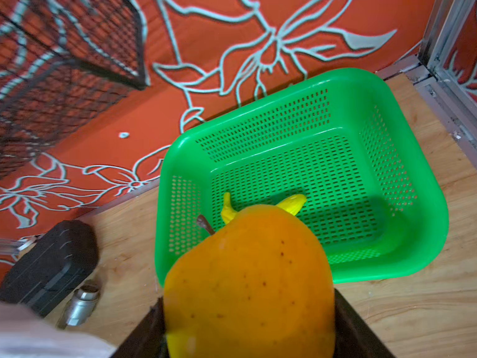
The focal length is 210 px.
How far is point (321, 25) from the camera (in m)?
0.314
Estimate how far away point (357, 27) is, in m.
0.328
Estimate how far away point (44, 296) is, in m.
0.458
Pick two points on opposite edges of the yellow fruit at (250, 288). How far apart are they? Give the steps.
Real size ≈ 6.6 cm
Opposite edges: (164, 288), (333, 288)
Apparent size = 333 − 164 = 169 px
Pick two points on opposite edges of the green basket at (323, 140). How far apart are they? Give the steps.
Real size ≈ 38.9 cm
Opposite edges: (161, 177), (433, 174)
Apparent size = √((433 − 161)² + (177 − 174)²) = 272 px
